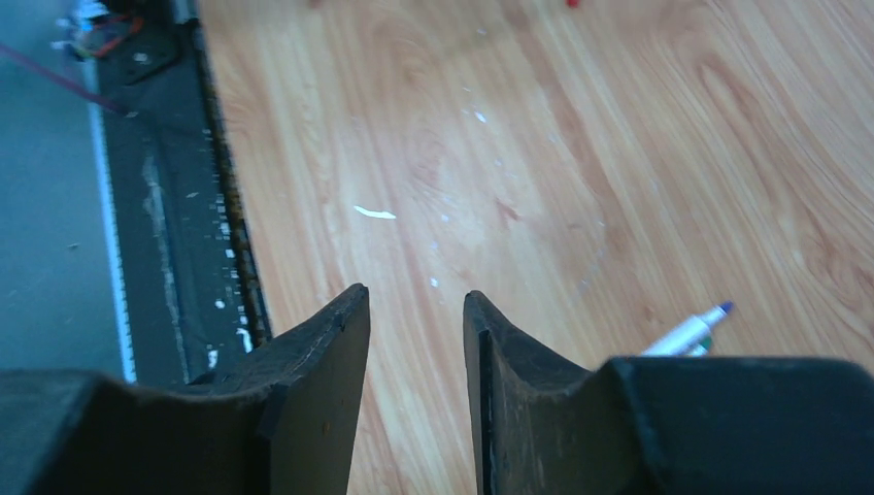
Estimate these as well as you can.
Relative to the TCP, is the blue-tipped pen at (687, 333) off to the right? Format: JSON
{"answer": true}

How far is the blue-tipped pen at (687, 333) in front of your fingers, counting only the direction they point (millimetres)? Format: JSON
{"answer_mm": 44}

